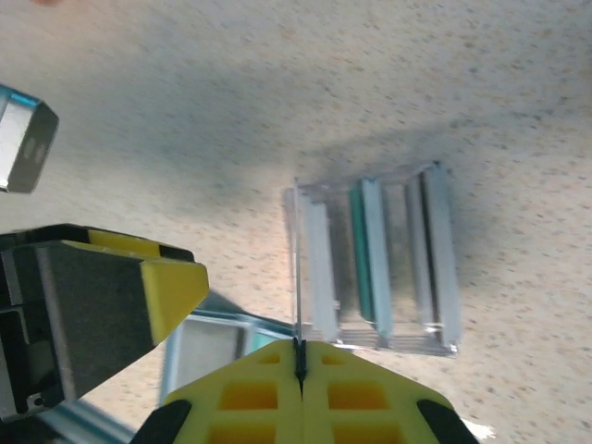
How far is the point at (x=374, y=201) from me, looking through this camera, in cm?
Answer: Somewhere near 20.7cm.
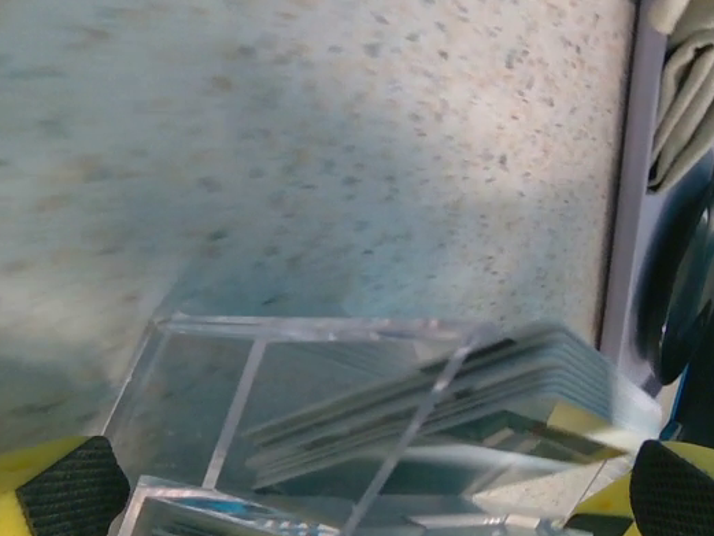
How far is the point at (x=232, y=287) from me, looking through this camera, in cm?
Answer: Somewhere near 11.7cm.
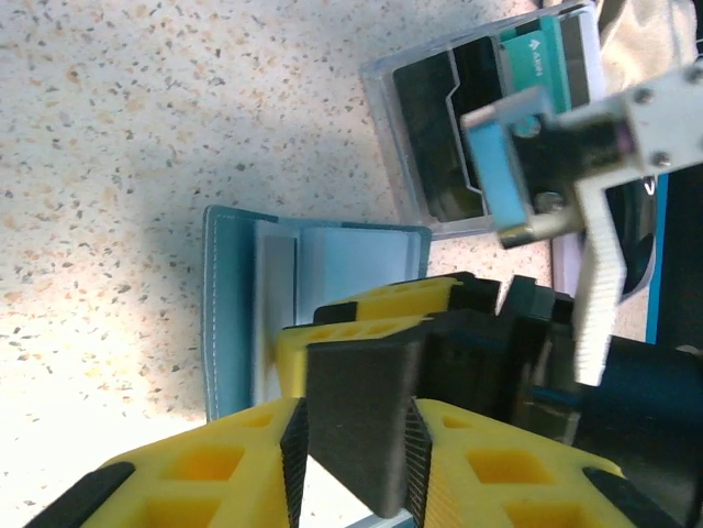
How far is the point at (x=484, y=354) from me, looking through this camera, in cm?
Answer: Somewhere near 11.2cm.
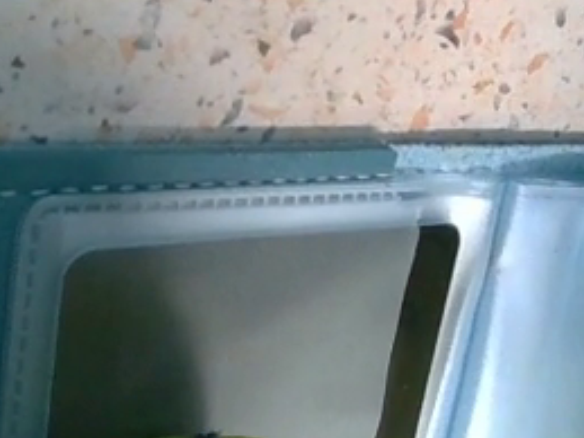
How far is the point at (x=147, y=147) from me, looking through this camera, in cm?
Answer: Somewhere near 8.4cm.
